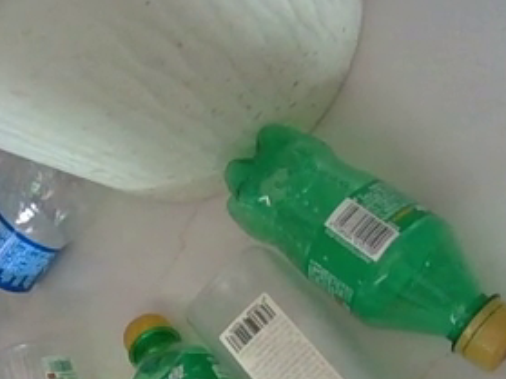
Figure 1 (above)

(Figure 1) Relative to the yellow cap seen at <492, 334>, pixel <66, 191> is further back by 14cm.
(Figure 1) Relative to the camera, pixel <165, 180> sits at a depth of 40cm.
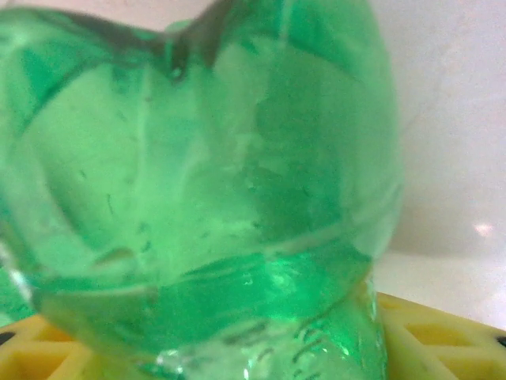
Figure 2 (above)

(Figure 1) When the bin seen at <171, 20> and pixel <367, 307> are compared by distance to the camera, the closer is the bin seen at <171, 20>.
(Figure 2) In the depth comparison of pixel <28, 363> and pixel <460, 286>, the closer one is pixel <28, 363>.
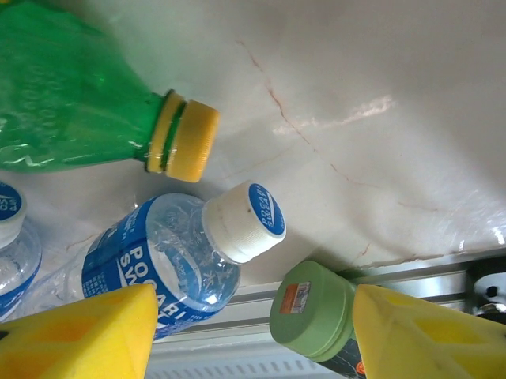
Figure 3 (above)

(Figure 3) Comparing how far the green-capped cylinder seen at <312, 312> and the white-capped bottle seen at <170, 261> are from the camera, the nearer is the white-capped bottle.
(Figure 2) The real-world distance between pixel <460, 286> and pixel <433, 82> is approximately 7cm.
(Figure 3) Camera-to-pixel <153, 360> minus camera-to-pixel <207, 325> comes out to 4cm.
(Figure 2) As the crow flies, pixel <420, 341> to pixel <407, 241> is 4cm.
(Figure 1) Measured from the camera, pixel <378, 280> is 33cm away.
